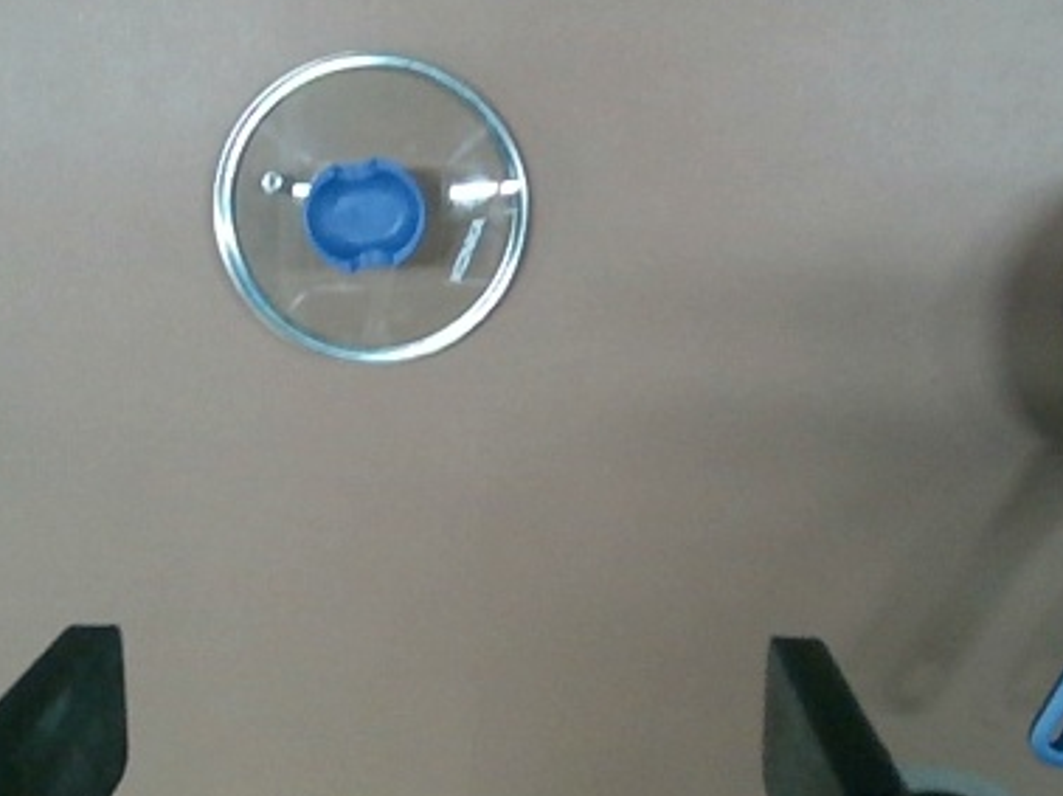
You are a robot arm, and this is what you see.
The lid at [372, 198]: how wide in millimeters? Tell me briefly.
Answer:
Measured across, the lid at [372, 198] comes to 175 mm.
